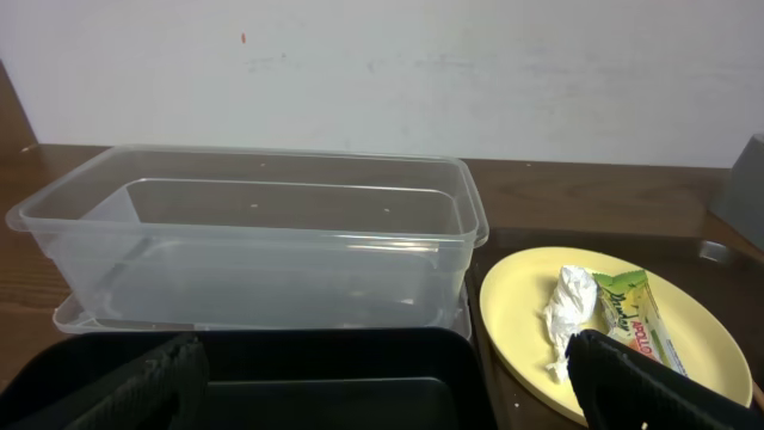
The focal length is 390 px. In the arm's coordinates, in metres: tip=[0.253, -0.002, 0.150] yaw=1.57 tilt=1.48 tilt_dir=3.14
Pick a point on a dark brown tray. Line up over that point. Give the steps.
Dark brown tray: at (718, 274)
Where the gripper would land: below the image
Error right in the image ≈ 0.343 m
Error up in the image ≈ 0.236 m
Image right, in the arm's axes = (cos(yaw), sin(yaw)) = (cos(1.57), sin(1.57)) = (0.001, 1.000)
Image up, in the arm's axes = (-sin(yaw), cos(yaw)) = (-1.000, 0.001)
Move = error right × image right + error up × image up = 0.343 × (0.001, 1.000) + 0.236 × (-1.000, 0.001) = (-0.236, 0.343) m
Target = tip + move = (0.253, -0.002) + (-0.236, 0.343) = (0.017, 0.341) m
Length of the move = √((-0.236)² + 0.343²) = 0.416 m
Lined up before moving (within 0.02 m)? 0.416 ≥ 0.02, so no
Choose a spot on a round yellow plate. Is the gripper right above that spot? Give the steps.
Round yellow plate: at (521, 280)
Where the gripper would land: below the image
Error right in the image ≈ 0.131 m
Error up in the image ≈ 0.205 m
Image right, in the arm's axes = (cos(yaw), sin(yaw)) = (cos(1.57), sin(1.57)) = (0.001, 1.000)
Image up, in the arm's axes = (-sin(yaw), cos(yaw)) = (-1.000, 0.001)
Move = error right × image right + error up × image up = 0.131 × (0.001, 1.000) + 0.205 × (-1.000, 0.001) = (-0.205, 0.131) m
Target = tip + move = (0.253, -0.002) + (-0.205, 0.131) = (0.048, 0.129) m
Length of the move = √((-0.205)² + 0.131²) = 0.243 m
Lined up (within 0.02 m)? 0.243 ≥ 0.02, so no
